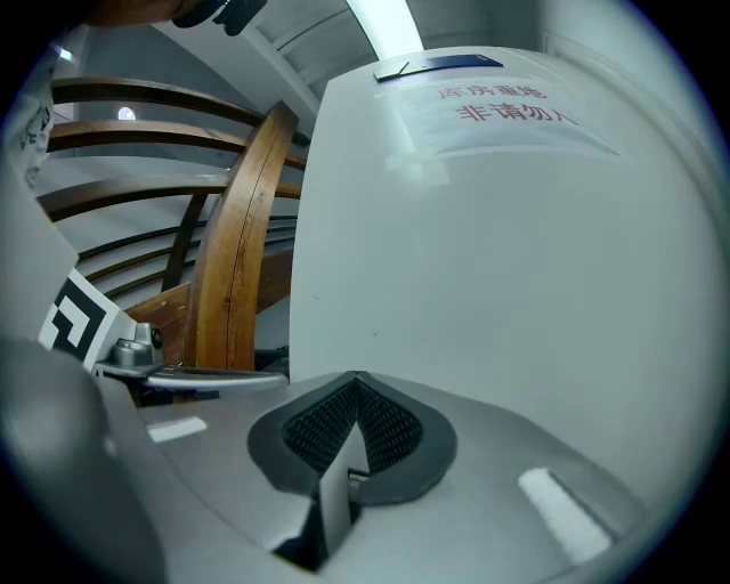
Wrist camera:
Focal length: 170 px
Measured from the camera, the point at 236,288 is 0.382m away.
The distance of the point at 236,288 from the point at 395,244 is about 0.432m.
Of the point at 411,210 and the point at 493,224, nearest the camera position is the point at 493,224.
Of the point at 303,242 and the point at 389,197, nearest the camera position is the point at 389,197.
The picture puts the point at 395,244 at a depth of 0.135m.
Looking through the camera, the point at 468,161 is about 0.126m away.
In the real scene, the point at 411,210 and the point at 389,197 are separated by 0.026m, point to point.
